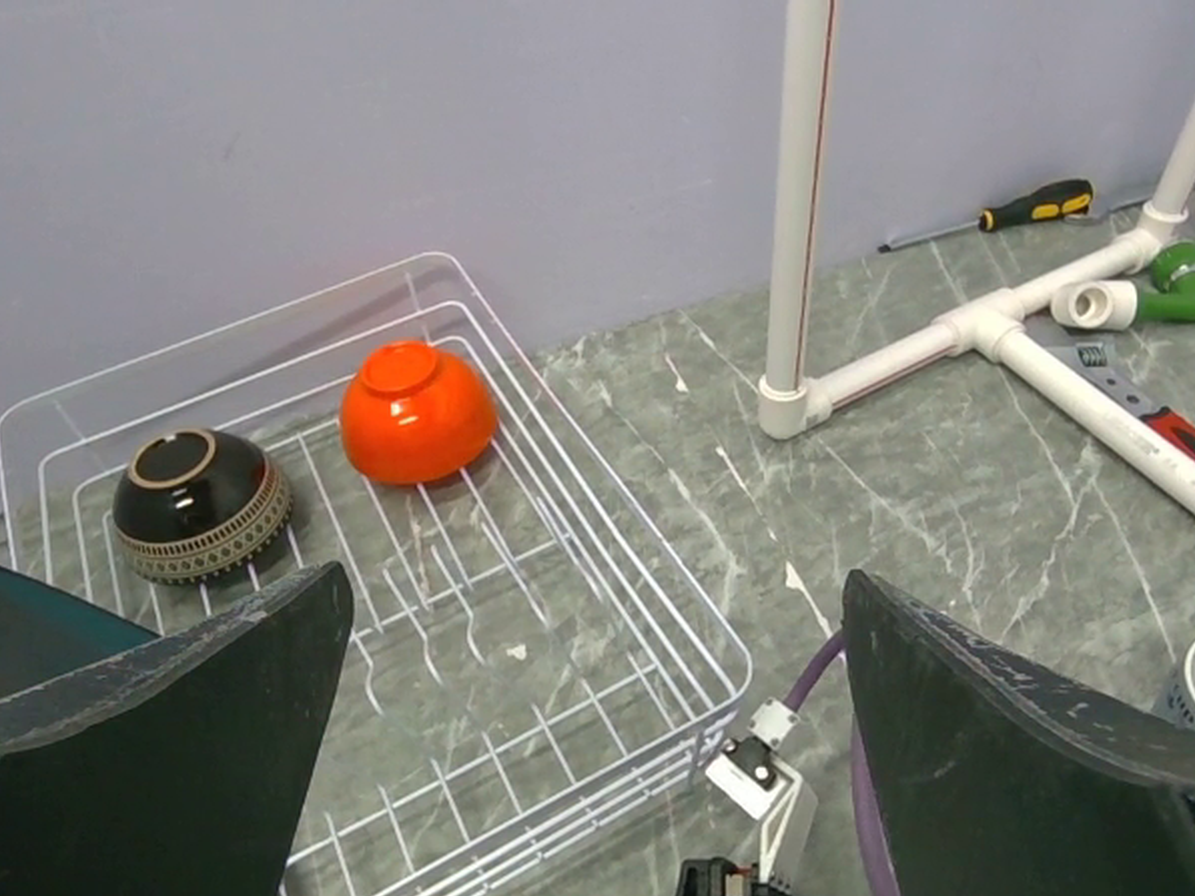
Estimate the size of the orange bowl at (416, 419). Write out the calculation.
Actual size ≈ 9.9 cm
Edges: (348, 391), (486, 446)
Size in pixels = sqrt((486 - 348)^2 + (446 - 391)^2) = 149 px
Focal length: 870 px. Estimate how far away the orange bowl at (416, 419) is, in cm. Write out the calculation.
Depth = focal length * actual size / size in pixels = 870 * 9.9 / 149 = 57.8 cm
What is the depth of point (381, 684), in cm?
51.9
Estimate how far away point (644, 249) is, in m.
0.685
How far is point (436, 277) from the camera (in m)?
0.637
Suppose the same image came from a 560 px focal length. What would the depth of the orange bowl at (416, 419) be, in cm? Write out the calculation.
Depth = focal length * actual size / size in pixels = 560 * 9.9 / 149 = 37.2 cm
